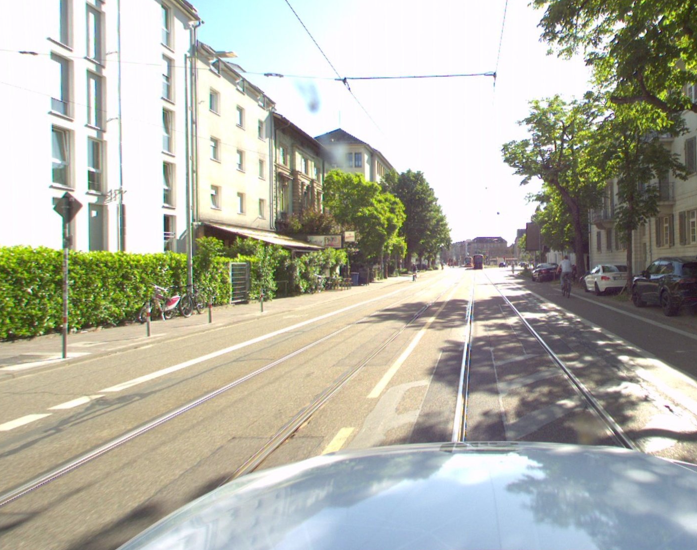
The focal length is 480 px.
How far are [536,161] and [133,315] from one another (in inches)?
727

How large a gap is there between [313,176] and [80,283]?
3583 centimetres

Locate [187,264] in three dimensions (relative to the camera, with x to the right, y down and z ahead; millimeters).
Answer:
(-5002, -380, 17825)

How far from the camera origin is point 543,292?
2229 centimetres

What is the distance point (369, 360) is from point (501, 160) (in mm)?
21064

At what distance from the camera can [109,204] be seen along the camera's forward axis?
23.7 meters

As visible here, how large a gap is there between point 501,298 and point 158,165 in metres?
18.1

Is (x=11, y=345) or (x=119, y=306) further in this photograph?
(x=119, y=306)

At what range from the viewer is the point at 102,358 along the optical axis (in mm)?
10640

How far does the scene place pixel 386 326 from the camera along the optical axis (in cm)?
1190

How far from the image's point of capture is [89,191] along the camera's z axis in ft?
75.5

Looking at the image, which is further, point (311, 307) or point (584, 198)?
point (584, 198)

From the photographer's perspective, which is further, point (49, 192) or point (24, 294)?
point (49, 192)

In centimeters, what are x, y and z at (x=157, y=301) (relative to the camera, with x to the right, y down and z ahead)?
(-525, 73, 1596)

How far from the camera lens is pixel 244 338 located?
463 inches

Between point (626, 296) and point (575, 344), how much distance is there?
35.1 ft

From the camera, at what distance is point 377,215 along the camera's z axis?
4250 cm

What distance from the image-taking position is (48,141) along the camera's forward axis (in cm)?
2091

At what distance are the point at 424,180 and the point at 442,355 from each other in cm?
6646

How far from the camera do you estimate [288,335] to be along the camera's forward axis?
37.8 feet

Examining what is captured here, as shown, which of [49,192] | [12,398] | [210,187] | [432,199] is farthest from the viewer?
[432,199]

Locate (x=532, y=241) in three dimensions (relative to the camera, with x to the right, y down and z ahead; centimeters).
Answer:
(2011, -359, 4968)

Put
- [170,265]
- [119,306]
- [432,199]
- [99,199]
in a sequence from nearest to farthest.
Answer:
[119,306], [170,265], [99,199], [432,199]
